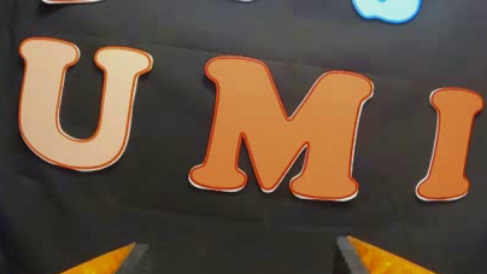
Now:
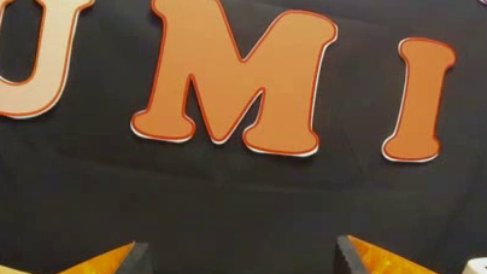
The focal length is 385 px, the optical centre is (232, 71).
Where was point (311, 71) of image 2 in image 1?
[350, 125]
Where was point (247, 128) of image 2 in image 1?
[294, 178]
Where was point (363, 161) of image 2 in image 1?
[398, 202]
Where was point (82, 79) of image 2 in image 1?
[142, 136]
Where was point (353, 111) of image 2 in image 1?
[389, 158]
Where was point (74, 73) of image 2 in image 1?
[135, 131]
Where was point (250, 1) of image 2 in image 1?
[294, 64]
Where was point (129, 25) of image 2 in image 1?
[184, 88]
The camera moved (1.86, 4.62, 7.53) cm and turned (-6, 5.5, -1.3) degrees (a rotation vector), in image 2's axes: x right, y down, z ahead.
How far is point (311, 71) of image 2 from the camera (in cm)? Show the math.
In image 1: (350, 125)
Lens distortion: too large to triangulate
Estimated depth ≈ 67.9 cm
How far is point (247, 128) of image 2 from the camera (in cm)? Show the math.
In image 1: (294, 178)
Lens distortion: too large to triangulate
Estimated depth ≈ 66.1 cm
